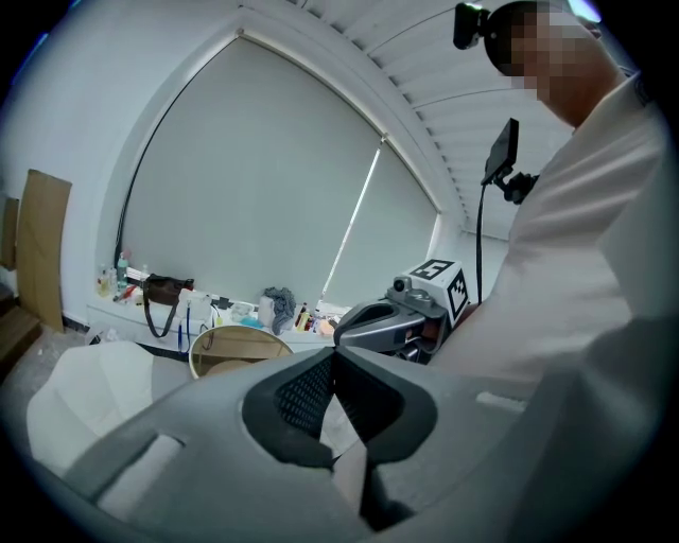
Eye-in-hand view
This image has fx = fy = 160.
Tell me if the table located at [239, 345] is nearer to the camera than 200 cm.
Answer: yes
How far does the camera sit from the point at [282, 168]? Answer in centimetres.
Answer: 111.0 cm from the camera.
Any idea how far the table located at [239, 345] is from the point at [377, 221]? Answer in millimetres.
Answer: About 1795 mm apart.
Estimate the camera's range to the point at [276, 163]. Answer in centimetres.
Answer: Around 107.4 cm.
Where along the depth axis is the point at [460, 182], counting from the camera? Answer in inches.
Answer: Around 81.2 in.
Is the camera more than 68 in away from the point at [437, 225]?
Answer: yes
